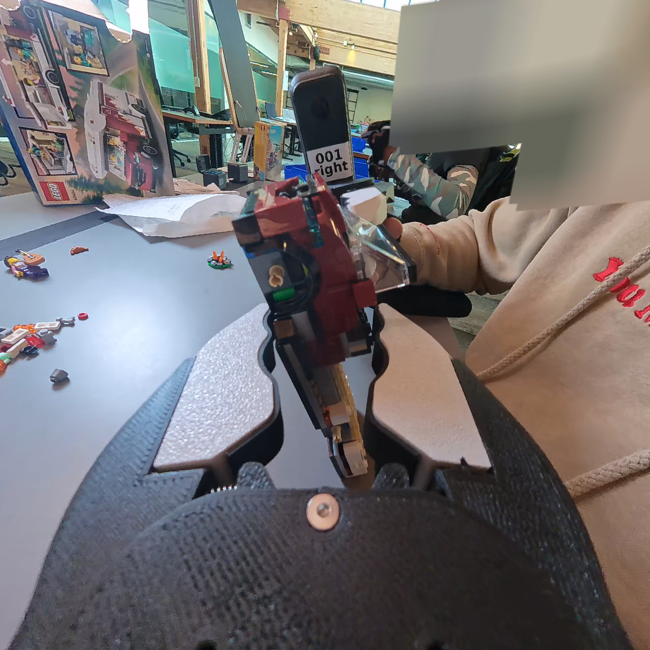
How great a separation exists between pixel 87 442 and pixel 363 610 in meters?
0.218

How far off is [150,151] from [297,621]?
0.708m

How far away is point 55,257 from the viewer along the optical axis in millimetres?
348

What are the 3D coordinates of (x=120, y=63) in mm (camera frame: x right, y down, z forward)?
(-335, -429, 446)

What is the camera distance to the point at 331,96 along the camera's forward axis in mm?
218

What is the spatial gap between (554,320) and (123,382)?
1.126 ft

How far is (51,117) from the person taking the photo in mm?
422

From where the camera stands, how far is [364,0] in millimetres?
4927

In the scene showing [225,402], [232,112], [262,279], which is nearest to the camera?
[225,402]

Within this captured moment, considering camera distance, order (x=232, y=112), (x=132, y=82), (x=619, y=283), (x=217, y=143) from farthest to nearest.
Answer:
(x=217, y=143) > (x=232, y=112) > (x=132, y=82) > (x=619, y=283)

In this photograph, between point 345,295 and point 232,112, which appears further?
point 232,112

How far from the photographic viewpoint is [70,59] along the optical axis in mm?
407

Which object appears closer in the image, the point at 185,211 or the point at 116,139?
the point at 185,211

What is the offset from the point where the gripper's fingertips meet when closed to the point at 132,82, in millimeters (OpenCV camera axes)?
(-330, -406, 323)

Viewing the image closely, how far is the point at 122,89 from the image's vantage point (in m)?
0.463

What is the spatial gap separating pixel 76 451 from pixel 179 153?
5.473 m

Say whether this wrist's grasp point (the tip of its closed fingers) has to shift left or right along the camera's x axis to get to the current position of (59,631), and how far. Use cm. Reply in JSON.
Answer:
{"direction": "left", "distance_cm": 3.8}

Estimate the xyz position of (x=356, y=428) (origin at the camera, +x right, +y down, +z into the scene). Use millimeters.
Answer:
(18, 60, 157)

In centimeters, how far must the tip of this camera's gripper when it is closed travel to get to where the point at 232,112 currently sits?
114.3

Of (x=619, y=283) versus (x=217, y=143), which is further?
(x=217, y=143)

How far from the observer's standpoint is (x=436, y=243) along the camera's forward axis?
1.145 ft

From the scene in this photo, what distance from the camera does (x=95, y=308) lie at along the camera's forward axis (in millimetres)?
283

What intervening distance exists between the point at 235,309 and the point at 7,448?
0.203 meters

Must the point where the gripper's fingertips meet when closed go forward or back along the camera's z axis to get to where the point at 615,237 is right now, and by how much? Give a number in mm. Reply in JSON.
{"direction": "forward", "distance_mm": 47}

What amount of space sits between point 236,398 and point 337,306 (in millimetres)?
53

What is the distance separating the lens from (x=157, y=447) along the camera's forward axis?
0.210ft

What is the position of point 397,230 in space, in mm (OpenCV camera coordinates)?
(71, -92, 265)
